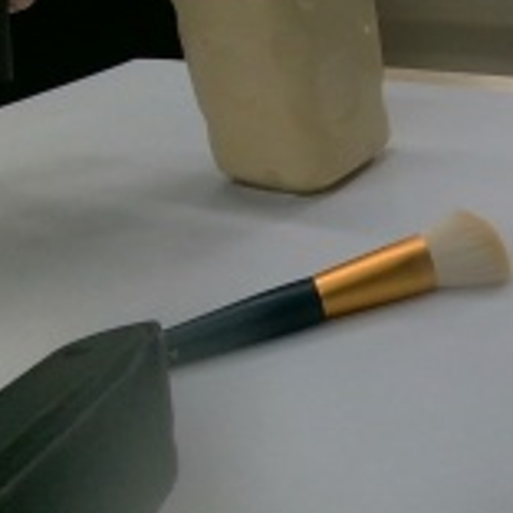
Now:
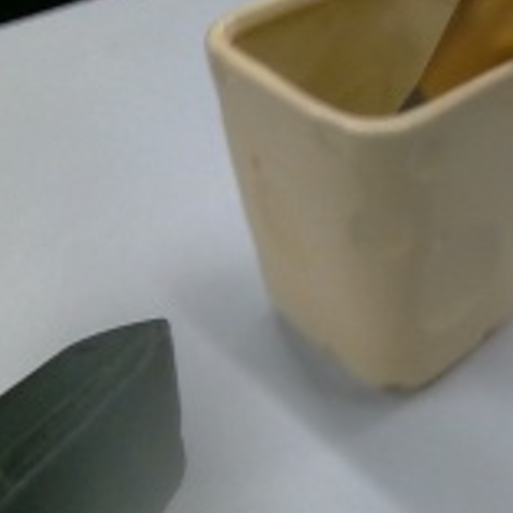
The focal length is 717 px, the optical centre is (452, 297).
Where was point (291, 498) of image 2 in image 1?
[264, 240]
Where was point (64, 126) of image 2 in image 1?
[29, 150]
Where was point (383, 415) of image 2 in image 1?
[312, 204]
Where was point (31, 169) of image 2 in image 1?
[13, 170]
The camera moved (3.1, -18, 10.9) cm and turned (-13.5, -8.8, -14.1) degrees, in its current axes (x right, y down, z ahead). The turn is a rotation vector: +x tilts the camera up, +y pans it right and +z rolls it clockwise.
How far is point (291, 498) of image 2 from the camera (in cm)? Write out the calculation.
Same point in image 1: (264, 240)
Lens distortion: small
With the camera's turn undone = (264, 240) rotated by (13.5, 8.8, 14.1) degrees = (412, 36)
Disparity in y = 36 − 498 = -462 px
Pixels from centre = 36 − 297 = -261 px
Depth = (focal length × move down − pixels from centre × move ahead) / disparity = (717 × (-18) − (-261) × 10.9) / (-462) = (-12906 − (-2844.9)) / (-462) = -10061.1 / (-462) = 21.8 cm
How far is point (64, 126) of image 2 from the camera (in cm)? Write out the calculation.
Same point in image 1: (29, 150)
Lens distortion: small
With the camera's turn undone = (29, 150) rotated by (13.5, 8.8, 14.1) degrees = (203, -110)
Disparity in y = -110 − 126 = -236 px
Pixels from centre = -110 − 297 = -407 px
Depth = (focal length × move down − pixels from centre × move ahead) / disparity = (717 × (-18) − (-407) × 10.9) / (-236) = (-12906 − (-4436.3)) / (-236) = -8469.7 / (-236) = 35.9 cm
